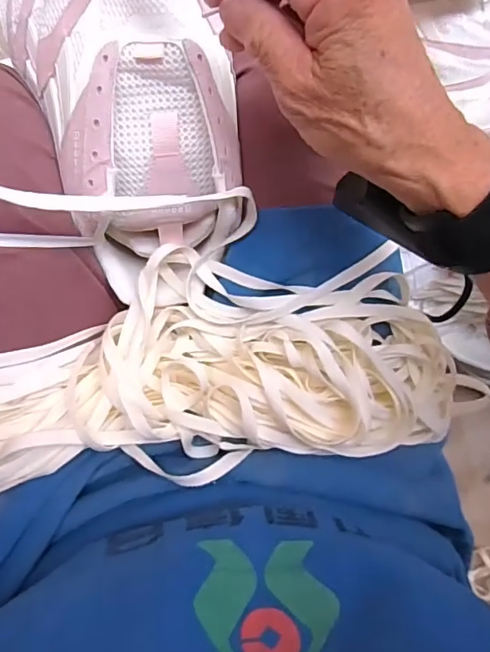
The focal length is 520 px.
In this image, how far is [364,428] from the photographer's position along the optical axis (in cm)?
31.5

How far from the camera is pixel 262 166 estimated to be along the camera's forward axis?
1.048 feet

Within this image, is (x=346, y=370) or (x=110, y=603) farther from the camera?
(x=346, y=370)

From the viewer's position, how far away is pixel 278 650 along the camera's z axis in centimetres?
24.0

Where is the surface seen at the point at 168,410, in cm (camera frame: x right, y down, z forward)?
(-4.8, 5.1, 33.2)

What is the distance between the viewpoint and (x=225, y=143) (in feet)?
0.930

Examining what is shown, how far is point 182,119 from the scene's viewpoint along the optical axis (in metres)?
0.278

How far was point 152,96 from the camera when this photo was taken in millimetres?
271

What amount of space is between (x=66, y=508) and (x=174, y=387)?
3.69 inches

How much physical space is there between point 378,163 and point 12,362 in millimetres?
233

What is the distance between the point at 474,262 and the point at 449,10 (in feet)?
1.596

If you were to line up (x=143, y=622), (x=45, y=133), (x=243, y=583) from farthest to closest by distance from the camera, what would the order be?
(x=45, y=133), (x=243, y=583), (x=143, y=622)

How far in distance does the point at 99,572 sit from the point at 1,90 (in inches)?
10.32

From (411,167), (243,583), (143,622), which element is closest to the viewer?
(411,167)

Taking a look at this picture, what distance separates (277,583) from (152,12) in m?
0.287

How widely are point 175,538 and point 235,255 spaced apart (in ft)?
0.533

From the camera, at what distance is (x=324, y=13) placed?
18.5cm

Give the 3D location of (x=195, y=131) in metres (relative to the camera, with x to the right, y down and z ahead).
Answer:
(-0.029, -0.112, 0.283)

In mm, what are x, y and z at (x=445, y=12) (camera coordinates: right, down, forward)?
(225, -353, 558)

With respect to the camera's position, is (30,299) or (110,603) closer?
(110,603)

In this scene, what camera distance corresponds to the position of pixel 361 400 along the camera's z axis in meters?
0.316

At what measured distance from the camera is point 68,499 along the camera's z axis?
12.65 inches

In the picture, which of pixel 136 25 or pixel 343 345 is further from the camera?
pixel 343 345
